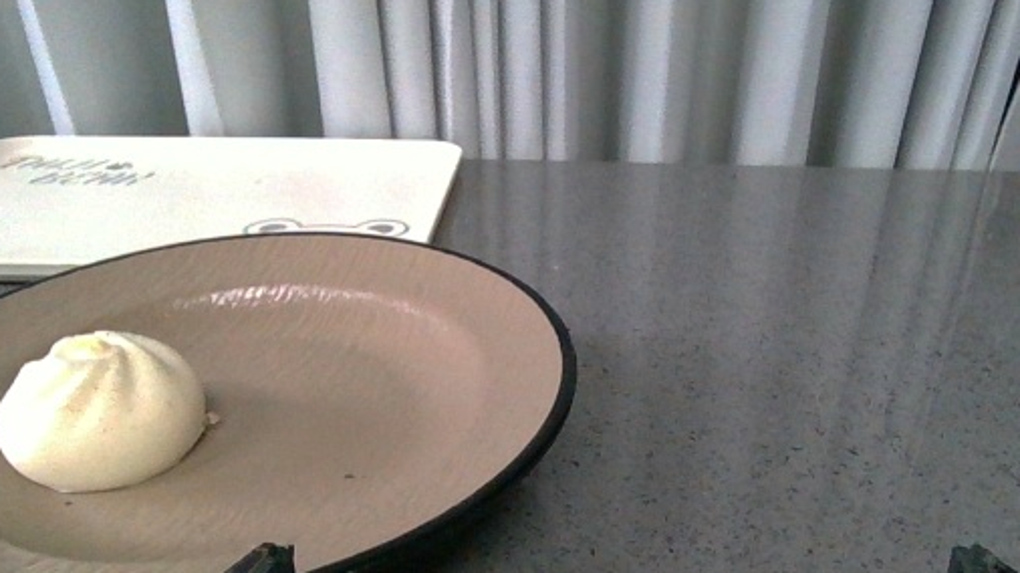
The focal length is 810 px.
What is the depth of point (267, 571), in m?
0.091
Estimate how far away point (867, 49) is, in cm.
63.1
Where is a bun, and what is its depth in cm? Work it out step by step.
Location: (101, 412)
Endpoints: (69, 337), (129, 487)
Apparent size = √((129 − 69)² + (487 − 337)²) = 162 px
True size ≈ 5.0 cm
Distance from the camera = focal length × true size ÷ apparent size = 810 × 5.0 ÷ 162 = 25.0 cm
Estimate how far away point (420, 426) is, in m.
0.278
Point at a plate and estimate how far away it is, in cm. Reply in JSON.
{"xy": [398, 358], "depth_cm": 31.2}
